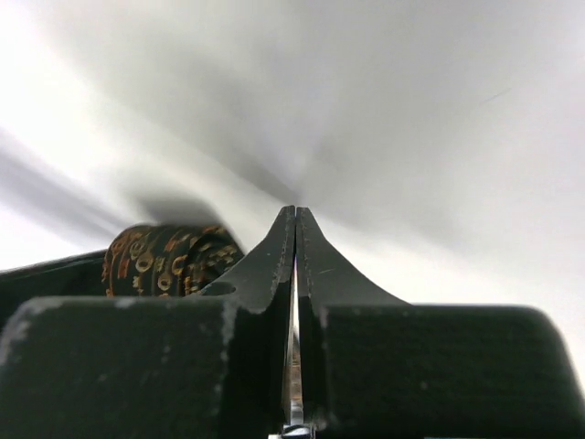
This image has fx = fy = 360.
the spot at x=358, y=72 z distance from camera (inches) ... 4.1
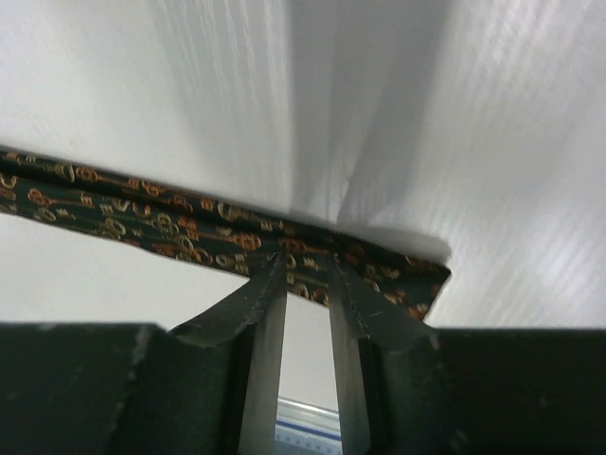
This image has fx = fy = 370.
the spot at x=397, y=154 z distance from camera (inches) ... 5.1
